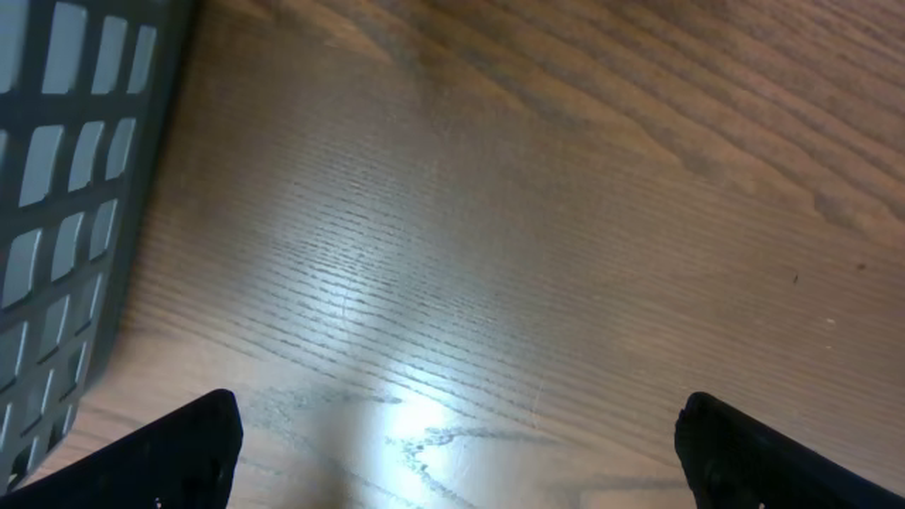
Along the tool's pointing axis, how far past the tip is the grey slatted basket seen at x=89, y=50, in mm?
85

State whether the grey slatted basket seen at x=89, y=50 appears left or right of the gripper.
left

